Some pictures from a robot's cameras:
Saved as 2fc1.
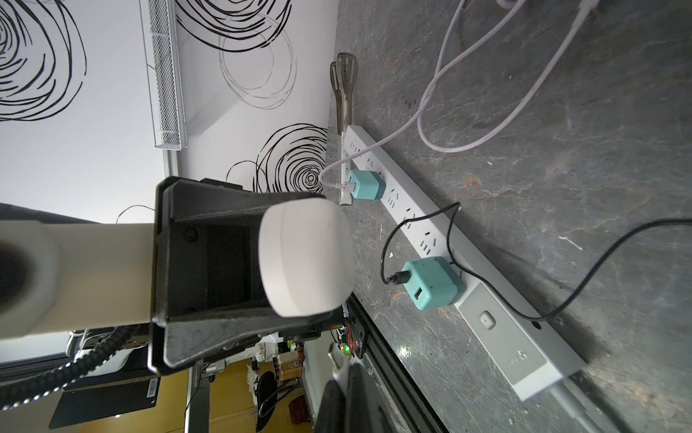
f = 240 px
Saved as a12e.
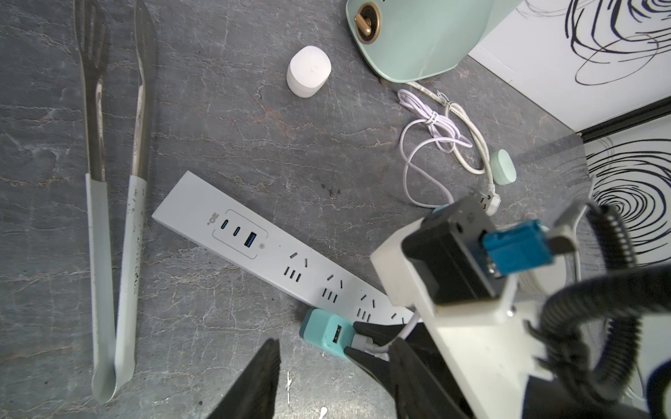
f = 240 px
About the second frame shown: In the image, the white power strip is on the left.
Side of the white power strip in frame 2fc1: right.
